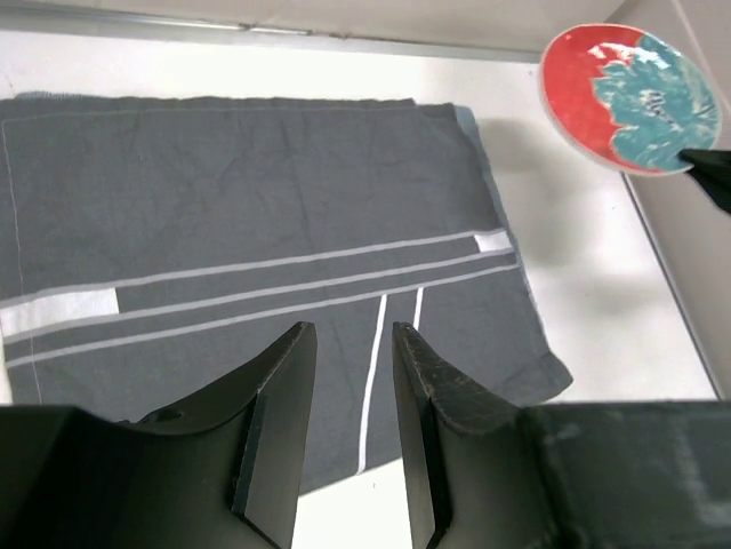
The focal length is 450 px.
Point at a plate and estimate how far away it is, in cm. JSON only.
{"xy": [623, 94], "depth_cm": 51.6}
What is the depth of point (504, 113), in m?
0.66
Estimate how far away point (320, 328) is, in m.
0.45
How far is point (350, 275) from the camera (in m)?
0.48
